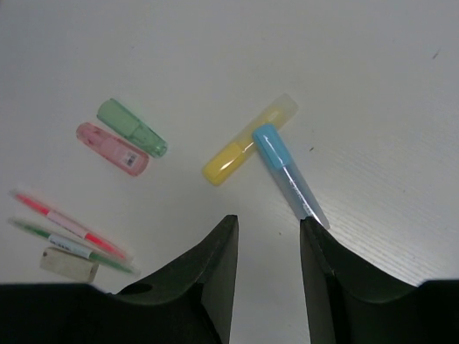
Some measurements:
Which edge of the image, right or left, is the gripper closer to than the eraser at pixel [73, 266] is? -> right
If the image were rotated a full 360 degrees, which side would the eraser be on, left or right? -> left
